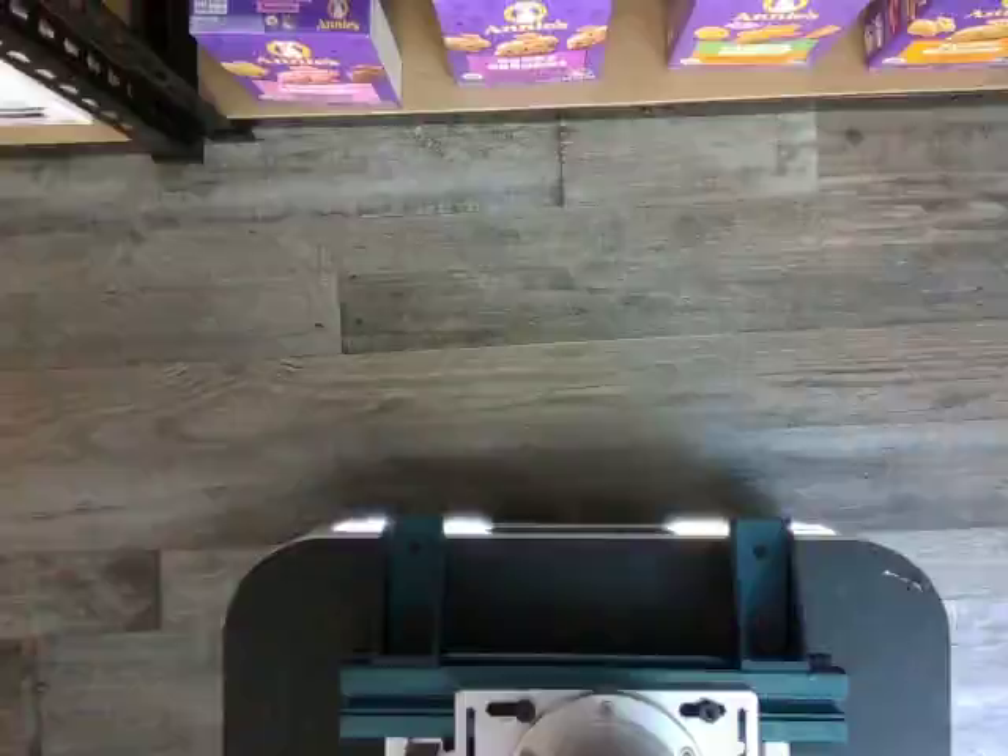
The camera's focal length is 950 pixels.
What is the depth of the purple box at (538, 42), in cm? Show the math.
Actual size: about 13.7 cm
Endpoints: (444, 42), (604, 42)
Apparent size = 604 - 444 = 160 px
Distance = focal length * actual size / apparent size = 950 * 13.7 / 160 = 81.3 cm
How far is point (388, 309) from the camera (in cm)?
99.5
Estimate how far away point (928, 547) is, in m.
0.976
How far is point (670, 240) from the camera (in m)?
0.989
